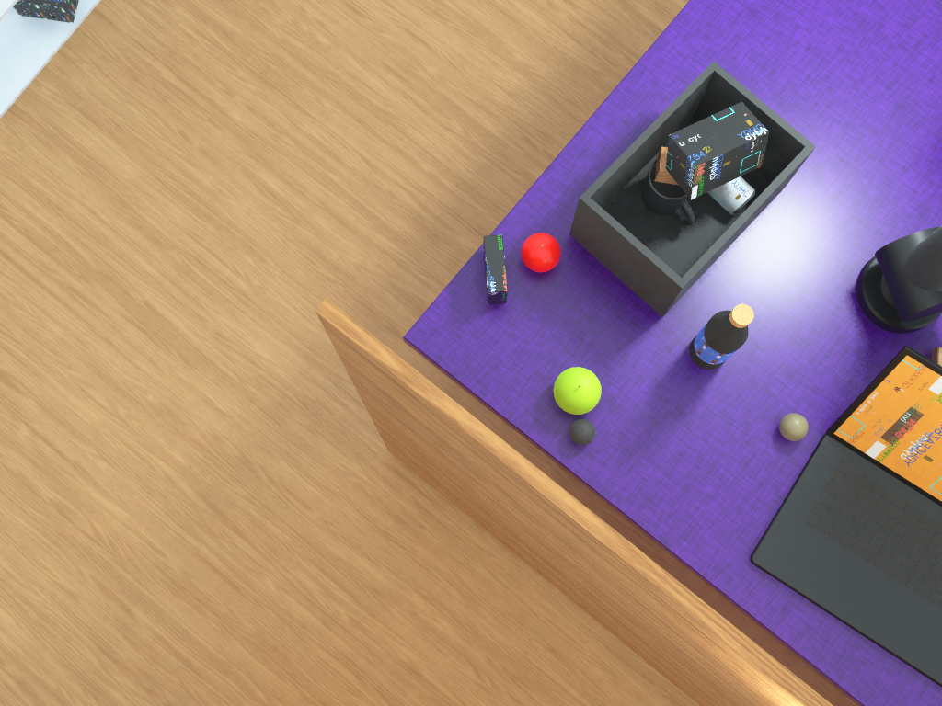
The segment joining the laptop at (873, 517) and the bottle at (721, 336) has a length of 0.4 metres.
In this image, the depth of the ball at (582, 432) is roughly 1.7 metres.
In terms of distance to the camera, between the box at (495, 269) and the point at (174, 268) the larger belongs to the point at (174, 268).
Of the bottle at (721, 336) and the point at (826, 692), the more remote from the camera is the point at (826, 692).
